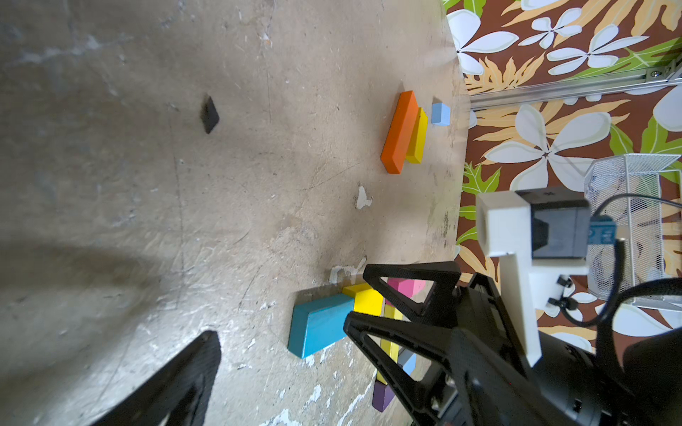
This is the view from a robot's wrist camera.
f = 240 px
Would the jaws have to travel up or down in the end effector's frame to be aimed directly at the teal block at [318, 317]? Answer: Down.
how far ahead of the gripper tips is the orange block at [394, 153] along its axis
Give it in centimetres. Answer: About 18.5 cm.
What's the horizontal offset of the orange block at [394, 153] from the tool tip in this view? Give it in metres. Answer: Right: 0.058 m.
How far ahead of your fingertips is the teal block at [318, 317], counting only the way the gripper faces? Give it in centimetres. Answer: About 5.6 cm.
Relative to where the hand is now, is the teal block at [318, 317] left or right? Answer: Left.
